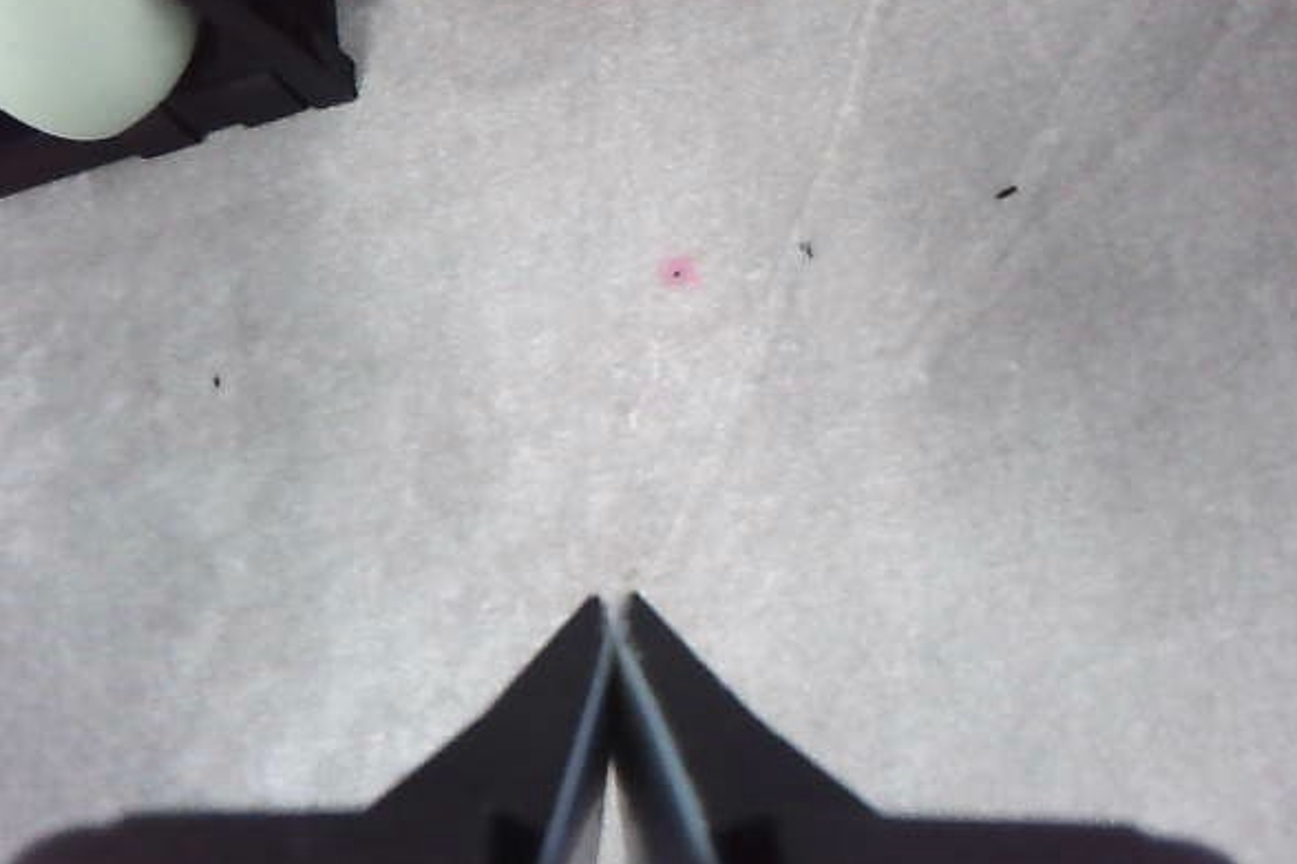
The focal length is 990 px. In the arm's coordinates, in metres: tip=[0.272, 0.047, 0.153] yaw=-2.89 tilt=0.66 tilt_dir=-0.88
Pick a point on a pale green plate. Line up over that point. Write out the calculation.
Pale green plate: pixel (27, 14)
Where the gripper would land: (779, 635)
Offset right in the image ≈ -0.153 m
Offset up in the image ≈ 0.139 m
Image right, in the arm's axes = (cos(yaw), sin(yaw)) = (cos(-2.89), sin(-2.89)) = (-0.969, -0.249)
Image up, in the arm's axes = (-sin(yaw), cos(yaw)) = (0.249, -0.969)
Move = offset right × image right + offset up × image up = -0.153 × (-0.969, -0.249) + 0.139 × (0.249, -0.969) = (0.183, -0.097) m
Goal = tip + move = (0.272, 0.047) + (0.183, -0.097) = (0.455, -0.050) m
Length of the move = √(0.183² + (-0.097)²) = 0.207 m
Already lined up (within 0.02 m)? 0.207 ≥ 0.02, so no
